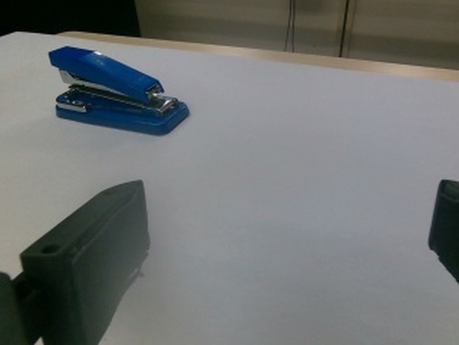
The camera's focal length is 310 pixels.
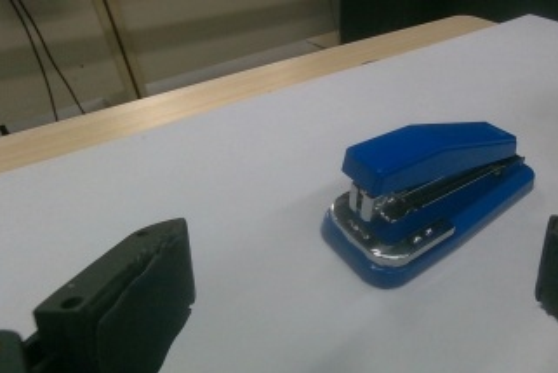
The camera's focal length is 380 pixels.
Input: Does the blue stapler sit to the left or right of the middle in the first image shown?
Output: left
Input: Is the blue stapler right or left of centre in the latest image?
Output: right
